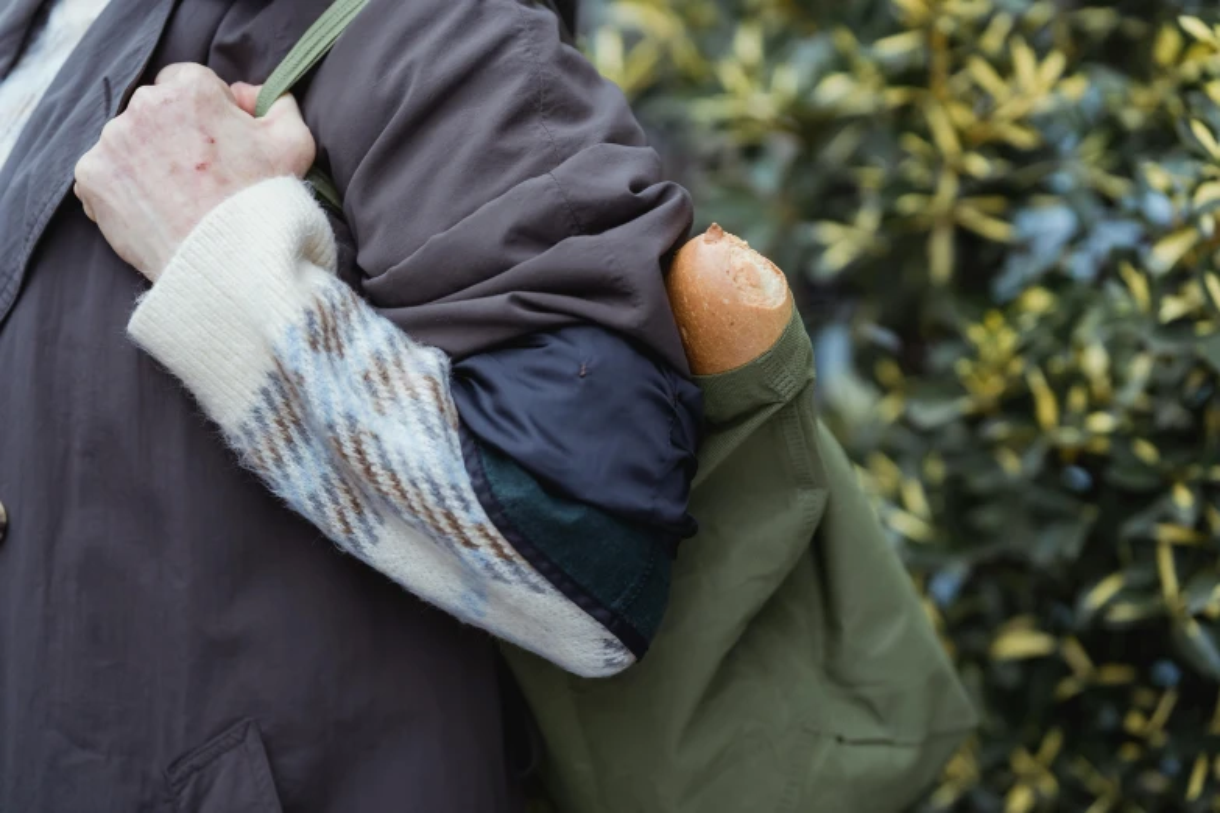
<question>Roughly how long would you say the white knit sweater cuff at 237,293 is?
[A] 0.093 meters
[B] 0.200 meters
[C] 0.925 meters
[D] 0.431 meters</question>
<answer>A</answer>
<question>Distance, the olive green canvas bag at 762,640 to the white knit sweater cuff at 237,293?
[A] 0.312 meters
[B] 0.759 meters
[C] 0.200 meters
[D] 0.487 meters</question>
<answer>A</answer>
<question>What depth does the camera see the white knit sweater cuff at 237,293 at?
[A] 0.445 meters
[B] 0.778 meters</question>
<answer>B</answer>
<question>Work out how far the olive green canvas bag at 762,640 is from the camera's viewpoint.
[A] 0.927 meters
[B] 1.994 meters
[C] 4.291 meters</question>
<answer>A</answer>
